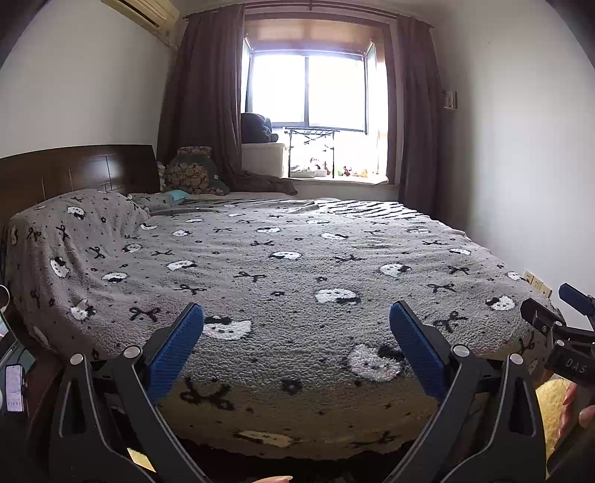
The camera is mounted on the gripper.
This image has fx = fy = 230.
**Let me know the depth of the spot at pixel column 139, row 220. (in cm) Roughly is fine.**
89 centimeters

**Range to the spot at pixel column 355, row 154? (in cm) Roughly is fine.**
249 centimeters

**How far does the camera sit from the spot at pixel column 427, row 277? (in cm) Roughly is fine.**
53 centimeters

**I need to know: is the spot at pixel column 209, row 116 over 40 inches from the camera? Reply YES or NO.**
YES

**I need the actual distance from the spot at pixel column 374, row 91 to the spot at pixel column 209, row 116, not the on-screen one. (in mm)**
1712 millimeters

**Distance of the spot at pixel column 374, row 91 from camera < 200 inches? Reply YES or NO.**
YES

